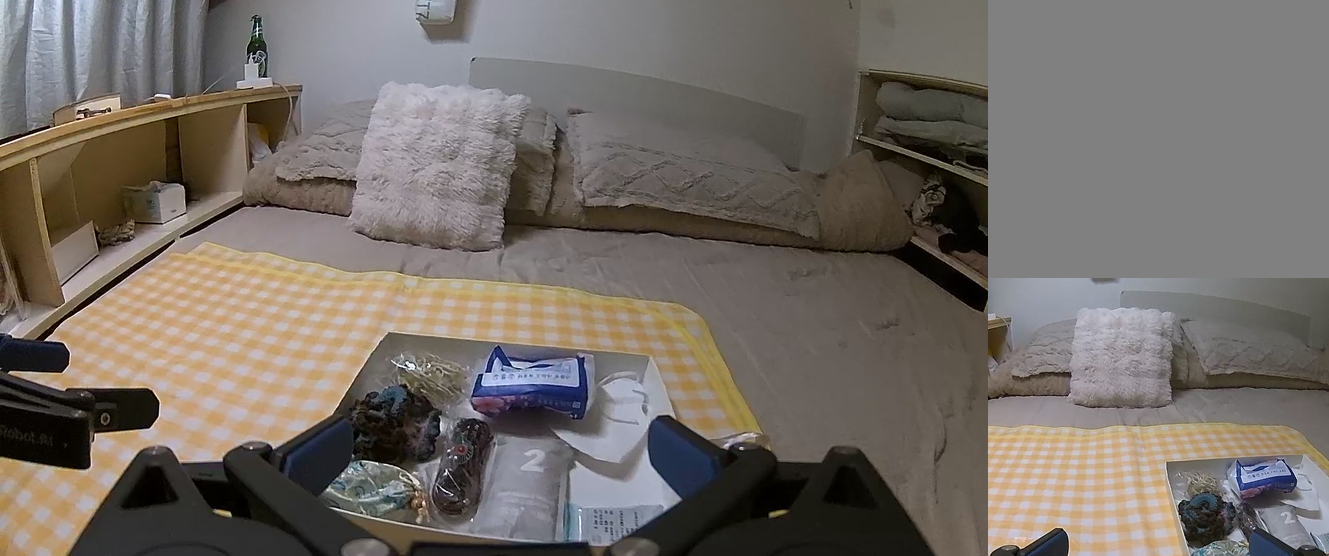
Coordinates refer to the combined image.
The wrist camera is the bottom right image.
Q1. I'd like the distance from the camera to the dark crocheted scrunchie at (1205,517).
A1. 35.7 cm

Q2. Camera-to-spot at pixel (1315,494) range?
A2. 46.2 cm

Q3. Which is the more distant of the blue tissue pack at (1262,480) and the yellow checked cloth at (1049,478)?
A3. the yellow checked cloth

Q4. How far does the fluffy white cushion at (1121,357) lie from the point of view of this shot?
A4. 89.1 cm

